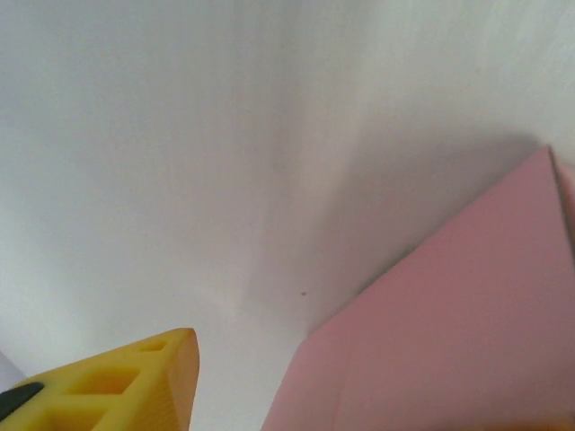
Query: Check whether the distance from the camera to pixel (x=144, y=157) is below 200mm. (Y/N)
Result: Y
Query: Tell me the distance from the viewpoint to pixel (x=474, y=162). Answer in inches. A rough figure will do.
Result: Approx. 3in
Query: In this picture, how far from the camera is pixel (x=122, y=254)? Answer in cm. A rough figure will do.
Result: Approx. 14cm
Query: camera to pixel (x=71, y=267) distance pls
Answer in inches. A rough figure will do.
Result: Approx. 6in
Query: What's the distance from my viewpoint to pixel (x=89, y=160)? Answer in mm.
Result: Approx. 112mm
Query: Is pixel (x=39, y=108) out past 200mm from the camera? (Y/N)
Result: N
